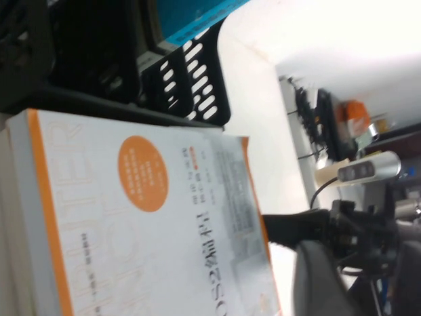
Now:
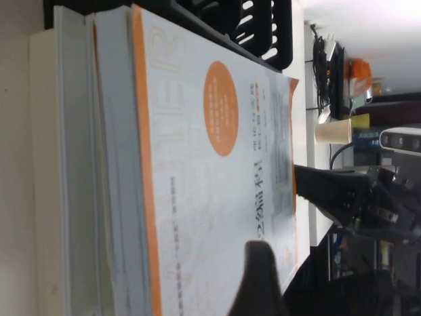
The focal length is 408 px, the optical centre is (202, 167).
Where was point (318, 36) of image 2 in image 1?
[299, 87]
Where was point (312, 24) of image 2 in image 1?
[289, 77]
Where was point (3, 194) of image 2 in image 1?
out of view
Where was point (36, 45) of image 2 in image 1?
out of view
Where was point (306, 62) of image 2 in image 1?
[289, 113]
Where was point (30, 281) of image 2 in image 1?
out of view
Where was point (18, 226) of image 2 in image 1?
out of view
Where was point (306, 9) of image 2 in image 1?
[278, 66]
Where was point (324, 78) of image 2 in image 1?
[313, 125]
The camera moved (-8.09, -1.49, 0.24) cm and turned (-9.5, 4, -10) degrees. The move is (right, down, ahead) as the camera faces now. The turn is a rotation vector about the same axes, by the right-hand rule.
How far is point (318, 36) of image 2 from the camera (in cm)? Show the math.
In image 1: (299, 87)
Lens distortion: small
With the camera's turn undone = (299, 87) rotated by (9.5, -4, 10) degrees = (292, 32)
Parallax in x = 292 - 318 = -26 px
Pixels from centre = 292 - 202 = 90 px
Depth = (focal length * move right - pixels from centre * move ahead) / parallax = (408 * (-8.09) - 90 * 0.24) / (-26) = (-3300.72 - 21.6) / (-26) = -3322.32 / (-26) = 127.8 cm
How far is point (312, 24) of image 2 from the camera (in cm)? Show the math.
In image 1: (289, 77)
Lens distortion: small
With the camera's turn undone = (289, 77) rotated by (9.5, -4, 10) degrees = (284, 20)
Parallax in x = 284 - 312 = -28 px
Pixels from centre = 284 - 202 = 82 px
Depth = (focal length * move right - pixels from centre * move ahead) / parallax = (408 * (-8.09) - 82 * 0.24) / (-28) = (-3300.72 - 19.68) / (-28) = -3320.4 / (-28) = 118.6 cm
